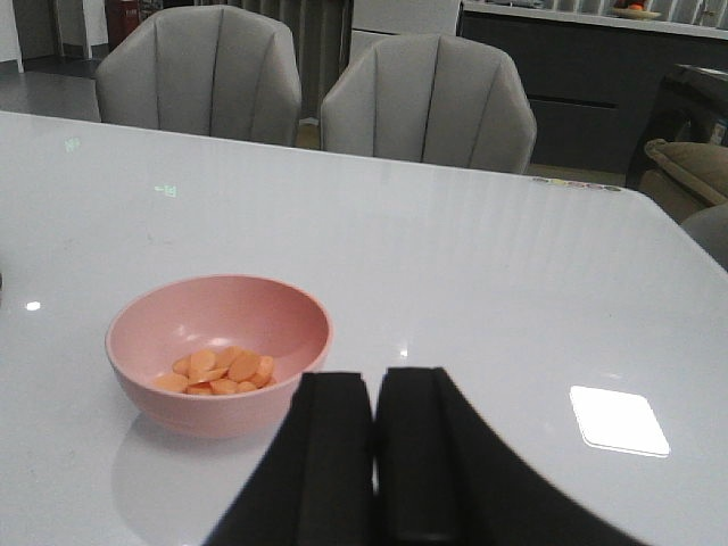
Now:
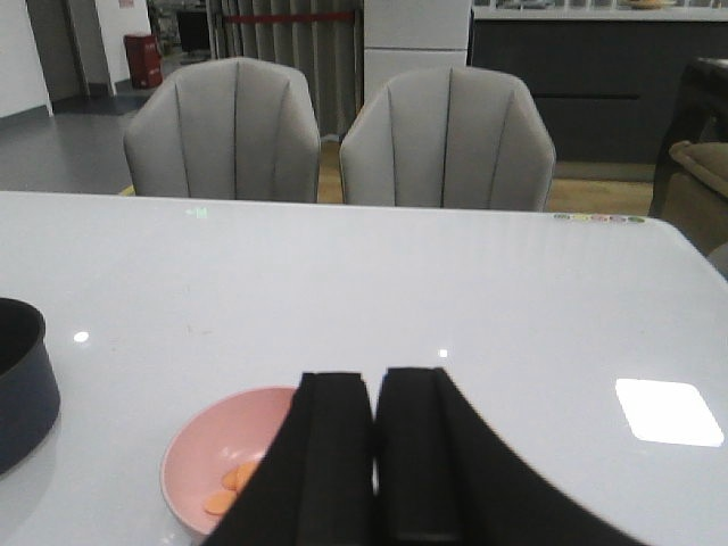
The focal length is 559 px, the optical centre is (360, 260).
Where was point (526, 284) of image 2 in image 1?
[502, 230]
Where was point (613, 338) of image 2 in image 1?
[587, 280]
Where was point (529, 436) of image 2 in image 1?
[499, 353]
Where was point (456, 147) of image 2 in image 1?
[439, 116]
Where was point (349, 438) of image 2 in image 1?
on the gripper
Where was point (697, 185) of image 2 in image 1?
[669, 180]
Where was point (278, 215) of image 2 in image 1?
[252, 152]
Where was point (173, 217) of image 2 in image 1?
[141, 143]
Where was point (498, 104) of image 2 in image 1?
[484, 76]
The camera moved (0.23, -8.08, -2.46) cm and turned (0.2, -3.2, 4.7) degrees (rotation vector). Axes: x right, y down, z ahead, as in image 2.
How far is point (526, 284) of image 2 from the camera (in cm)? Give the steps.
Match in image 1: (502, 230)
Lens distortion: small
With the camera's turn undone = (502, 230) rotated by (-0.2, 3.2, -4.7) degrees = (533, 218)
Parallax in y = 218 - 284 = -66 px
Pixels from centre = 218 - 260 = -42 px
Depth = (focal length * move down - pixels from centre * move ahead) / parallax = (559 * (-8.08) - (-42) * (-2.46)) / (-66) = (-4516.72 - 103.32) / (-66) = -4620.04 / (-66) = 70.0 cm
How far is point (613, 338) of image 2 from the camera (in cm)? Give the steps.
Match in image 1: (587, 280)
Lens distortion: small
With the camera's turn undone = (587, 280) rotated by (-0.2, 3.2, -4.7) degrees = (625, 262)
Parallax in y = 262 - 338 = -76 px
Pixels from centre = 262 - 260 = 2 px
Depth = (focal length * move down - pixels from centre * move ahead) / parallax = (559 * (-8.08) - 2 * (-2.46)) / (-76) = (-4516.72 - (-4.92)) / (-76) = -4511.8 / (-76) = 59.4 cm
